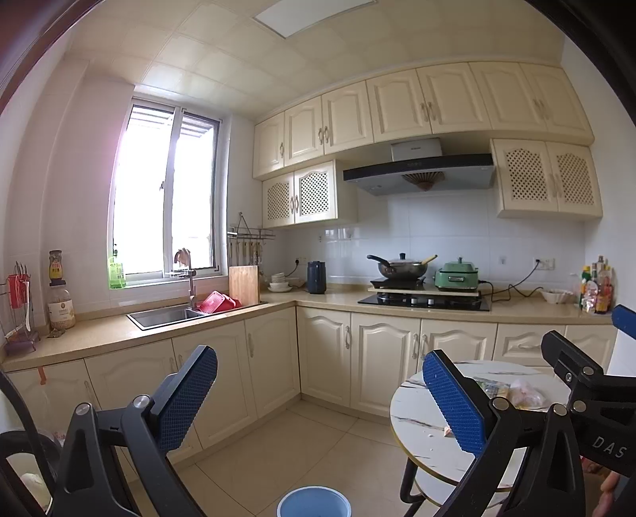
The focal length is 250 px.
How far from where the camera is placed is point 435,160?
3.961 ft

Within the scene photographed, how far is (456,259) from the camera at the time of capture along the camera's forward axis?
1592 millimetres

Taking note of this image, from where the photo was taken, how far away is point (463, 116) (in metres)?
1.079

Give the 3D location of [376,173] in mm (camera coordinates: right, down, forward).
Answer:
(372, -640, 1434)

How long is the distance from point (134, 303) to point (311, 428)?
4.528ft

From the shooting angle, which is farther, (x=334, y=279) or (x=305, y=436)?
(x=334, y=279)

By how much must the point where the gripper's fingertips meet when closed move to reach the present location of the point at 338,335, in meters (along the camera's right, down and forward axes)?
(0.144, 0.321, 1.435)

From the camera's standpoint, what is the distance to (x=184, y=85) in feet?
4.514

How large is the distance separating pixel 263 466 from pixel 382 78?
8.352ft

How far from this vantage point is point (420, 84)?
1.194 m

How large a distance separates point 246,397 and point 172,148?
190.3 cm

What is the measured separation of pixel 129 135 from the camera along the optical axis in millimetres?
1317

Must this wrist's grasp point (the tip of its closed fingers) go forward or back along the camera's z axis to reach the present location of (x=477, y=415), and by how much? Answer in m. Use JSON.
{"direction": "back", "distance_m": 0.040}

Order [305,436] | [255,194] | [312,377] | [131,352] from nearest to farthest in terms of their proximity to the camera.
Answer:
[131,352], [305,436], [312,377], [255,194]

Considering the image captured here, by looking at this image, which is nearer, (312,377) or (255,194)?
(312,377)

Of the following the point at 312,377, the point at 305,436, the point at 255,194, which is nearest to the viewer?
the point at 305,436

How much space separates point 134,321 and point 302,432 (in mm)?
1181

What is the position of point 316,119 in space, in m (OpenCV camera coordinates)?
(0.012, -1.248, 1.720)

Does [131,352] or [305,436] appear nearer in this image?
[131,352]

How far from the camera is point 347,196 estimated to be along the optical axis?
1.919 m

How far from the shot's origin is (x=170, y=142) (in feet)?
5.177

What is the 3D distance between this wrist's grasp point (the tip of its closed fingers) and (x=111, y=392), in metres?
1.179

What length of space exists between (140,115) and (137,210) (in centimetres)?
83.7

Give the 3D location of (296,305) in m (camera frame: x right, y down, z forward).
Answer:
(-0.124, 0.182, 1.730)

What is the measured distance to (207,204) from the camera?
1.932 metres

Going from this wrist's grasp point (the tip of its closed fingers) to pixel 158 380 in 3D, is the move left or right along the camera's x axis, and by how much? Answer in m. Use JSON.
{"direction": "left", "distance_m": 0.734}

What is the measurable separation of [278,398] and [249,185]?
174.4cm
